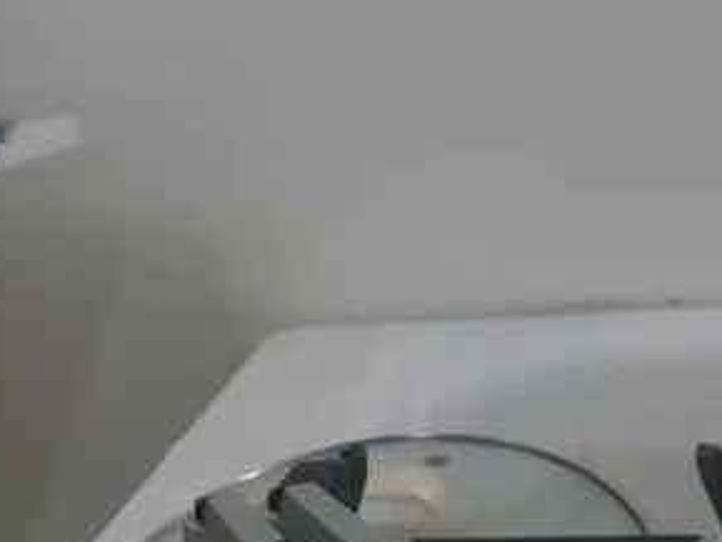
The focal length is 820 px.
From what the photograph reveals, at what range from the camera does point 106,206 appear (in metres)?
0.753

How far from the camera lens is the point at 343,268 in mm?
724

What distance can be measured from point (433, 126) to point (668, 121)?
0.187m

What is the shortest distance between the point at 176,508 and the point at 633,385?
305 millimetres

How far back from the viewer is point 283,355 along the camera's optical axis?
27.22 inches

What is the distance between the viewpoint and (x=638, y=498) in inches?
17.14

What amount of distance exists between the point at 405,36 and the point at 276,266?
22.9 centimetres

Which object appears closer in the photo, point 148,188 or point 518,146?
point 518,146

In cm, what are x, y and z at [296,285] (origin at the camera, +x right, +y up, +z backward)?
(-5.4, -1.3, -74.0)

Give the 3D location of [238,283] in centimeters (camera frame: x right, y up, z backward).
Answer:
(-10.5, -1.1, -75.1)

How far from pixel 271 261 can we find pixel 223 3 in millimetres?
215

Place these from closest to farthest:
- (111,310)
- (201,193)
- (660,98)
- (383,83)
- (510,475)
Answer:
(510,475) < (660,98) < (383,83) < (201,193) < (111,310)

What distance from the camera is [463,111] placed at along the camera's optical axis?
0.652 meters

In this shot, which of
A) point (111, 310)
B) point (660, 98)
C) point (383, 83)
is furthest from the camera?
point (111, 310)

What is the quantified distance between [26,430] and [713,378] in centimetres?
65.3

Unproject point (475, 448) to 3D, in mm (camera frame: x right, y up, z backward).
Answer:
(72, -109, -504)

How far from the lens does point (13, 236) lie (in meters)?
0.784

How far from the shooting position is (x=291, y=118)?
68.7 cm

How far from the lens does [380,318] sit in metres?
0.731

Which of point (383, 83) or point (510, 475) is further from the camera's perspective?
point (383, 83)

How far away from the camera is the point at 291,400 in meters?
0.615

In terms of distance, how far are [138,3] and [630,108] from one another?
0.398 meters

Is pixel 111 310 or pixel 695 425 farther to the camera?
pixel 111 310
